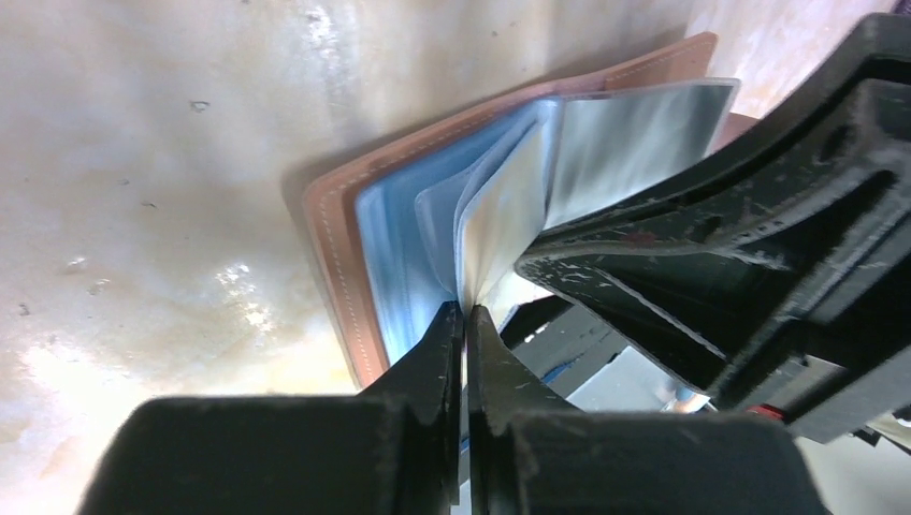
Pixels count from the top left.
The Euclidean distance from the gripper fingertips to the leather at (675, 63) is 123 mm.
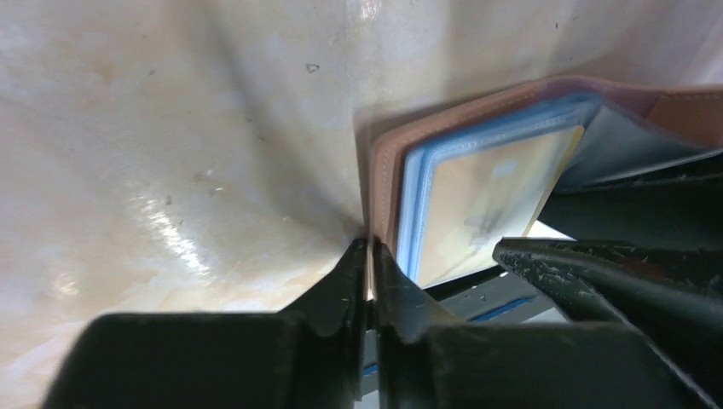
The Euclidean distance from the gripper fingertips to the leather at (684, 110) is 128 mm.
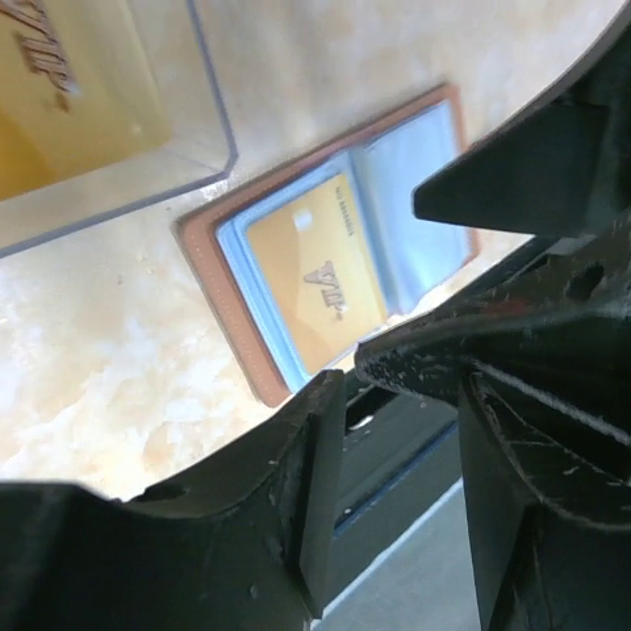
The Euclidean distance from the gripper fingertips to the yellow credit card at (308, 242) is 124 mm.
